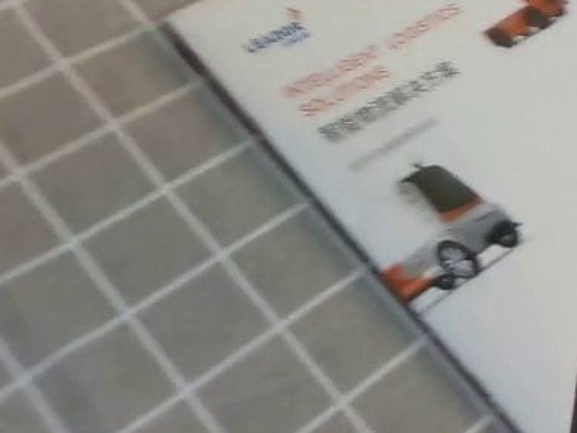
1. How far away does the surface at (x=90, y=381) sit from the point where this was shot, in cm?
Maybe 36.7 centimeters.
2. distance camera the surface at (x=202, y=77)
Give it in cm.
45.4 centimeters.
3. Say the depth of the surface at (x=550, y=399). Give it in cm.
The surface at (x=550, y=399) sits about 39.7 centimeters away.
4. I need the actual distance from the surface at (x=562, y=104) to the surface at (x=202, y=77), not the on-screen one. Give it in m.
approx 0.194 meters
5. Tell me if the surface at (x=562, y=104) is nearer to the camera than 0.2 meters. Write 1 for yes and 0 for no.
0
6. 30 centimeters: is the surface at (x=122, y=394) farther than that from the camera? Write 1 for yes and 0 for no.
1
